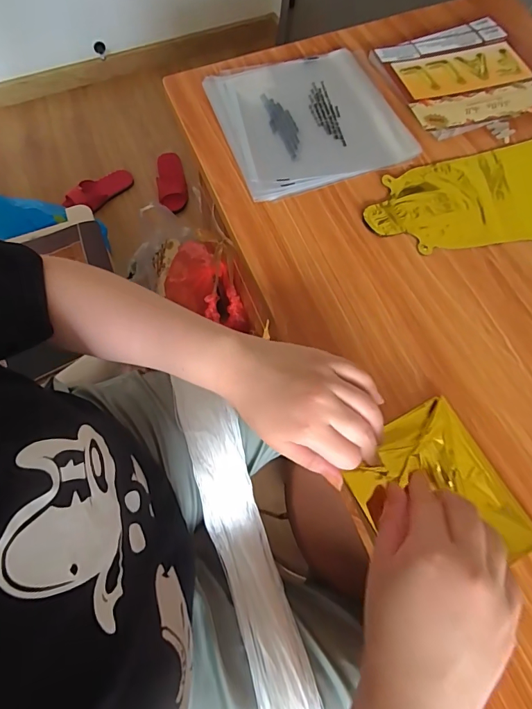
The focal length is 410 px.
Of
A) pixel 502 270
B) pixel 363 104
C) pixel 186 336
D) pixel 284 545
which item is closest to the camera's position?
pixel 186 336

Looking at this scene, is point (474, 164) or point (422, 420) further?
point (474, 164)

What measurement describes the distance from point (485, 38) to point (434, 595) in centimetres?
65.5

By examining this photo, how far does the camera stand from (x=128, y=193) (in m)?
1.31

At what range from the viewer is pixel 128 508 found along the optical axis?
1.202 ft

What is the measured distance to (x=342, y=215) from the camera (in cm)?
44.7

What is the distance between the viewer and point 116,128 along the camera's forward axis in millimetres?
1353

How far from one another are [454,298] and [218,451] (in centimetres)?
33.7

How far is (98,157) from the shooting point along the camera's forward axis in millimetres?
1351

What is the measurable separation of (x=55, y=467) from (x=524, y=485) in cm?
36.6

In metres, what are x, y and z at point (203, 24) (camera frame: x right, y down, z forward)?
(-0.258, -1.332, 1.421)

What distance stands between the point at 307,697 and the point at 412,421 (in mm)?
319

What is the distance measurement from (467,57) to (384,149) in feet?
0.66

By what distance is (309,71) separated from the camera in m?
0.50

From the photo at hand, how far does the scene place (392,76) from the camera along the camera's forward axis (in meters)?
0.51

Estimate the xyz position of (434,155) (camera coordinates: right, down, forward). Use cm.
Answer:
(19.2, -24.4, 47.8)

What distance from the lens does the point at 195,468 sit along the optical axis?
54.7cm

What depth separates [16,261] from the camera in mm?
343

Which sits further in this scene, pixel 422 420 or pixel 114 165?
pixel 114 165

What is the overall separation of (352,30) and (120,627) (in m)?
0.72

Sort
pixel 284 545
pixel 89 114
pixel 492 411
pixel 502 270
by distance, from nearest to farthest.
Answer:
pixel 492 411, pixel 502 270, pixel 284 545, pixel 89 114

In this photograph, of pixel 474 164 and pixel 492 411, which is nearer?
pixel 492 411

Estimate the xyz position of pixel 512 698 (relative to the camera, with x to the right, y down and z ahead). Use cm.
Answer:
(16.1, 22.5, 34.6)
